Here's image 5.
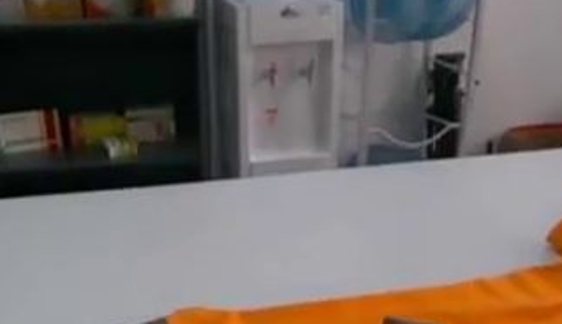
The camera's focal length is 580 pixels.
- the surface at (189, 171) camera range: 1.81 m.
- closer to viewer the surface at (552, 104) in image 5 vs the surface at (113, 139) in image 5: The surface at (113, 139) in image 5.
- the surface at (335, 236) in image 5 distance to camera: 0.51 m.
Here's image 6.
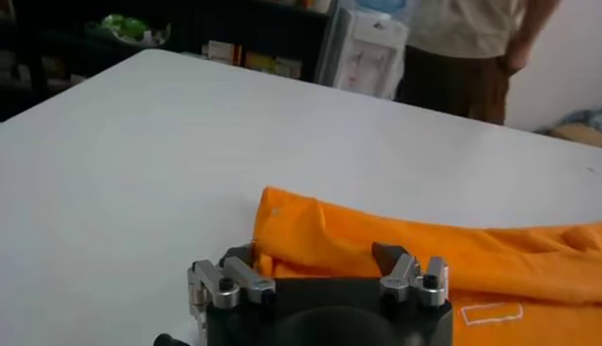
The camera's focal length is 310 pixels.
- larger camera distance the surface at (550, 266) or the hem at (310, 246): The surface at (550, 266).
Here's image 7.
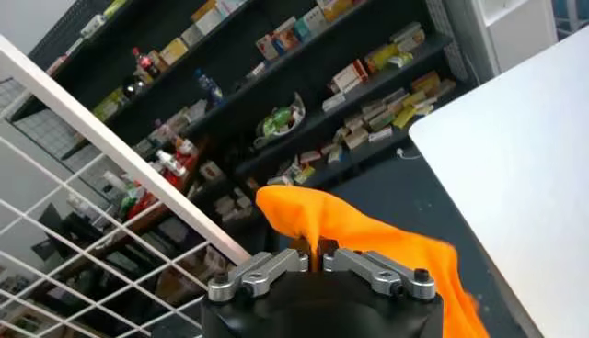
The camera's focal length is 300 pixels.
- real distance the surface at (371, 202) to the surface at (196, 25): 1.27 m.
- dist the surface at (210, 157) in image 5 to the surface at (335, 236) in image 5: 1.27 m.
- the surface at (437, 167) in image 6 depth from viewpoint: 0.44 m.
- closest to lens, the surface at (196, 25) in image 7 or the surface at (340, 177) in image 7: The surface at (196, 25) in image 7.
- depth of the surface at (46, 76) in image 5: 1.70 m.
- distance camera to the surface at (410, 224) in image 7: 1.43 m.
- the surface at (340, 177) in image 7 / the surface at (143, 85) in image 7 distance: 1.26 m.
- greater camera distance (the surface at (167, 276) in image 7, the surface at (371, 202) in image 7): The surface at (167, 276) in image 7.
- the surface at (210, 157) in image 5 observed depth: 1.76 m.
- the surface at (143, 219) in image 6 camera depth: 0.24 m.
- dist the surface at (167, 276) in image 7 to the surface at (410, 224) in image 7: 1.72 m.
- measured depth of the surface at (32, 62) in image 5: 1.68 m.
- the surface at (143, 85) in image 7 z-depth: 1.63 m.
